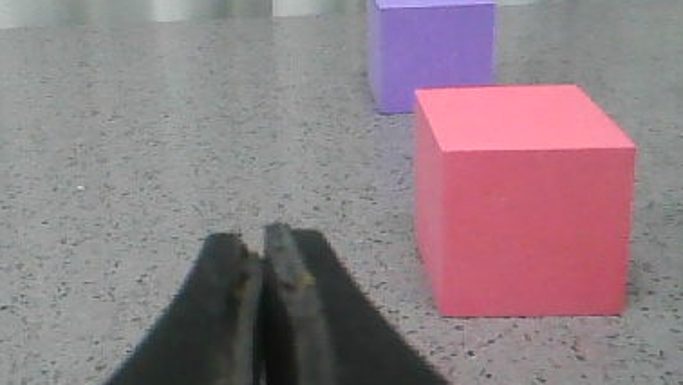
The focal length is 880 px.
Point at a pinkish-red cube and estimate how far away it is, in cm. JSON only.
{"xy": [524, 169], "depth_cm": 27.9}
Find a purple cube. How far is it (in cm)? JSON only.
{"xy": [429, 29], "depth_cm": 46.9}
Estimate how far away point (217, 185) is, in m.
0.41
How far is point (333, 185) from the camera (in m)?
0.40
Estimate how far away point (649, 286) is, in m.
0.31
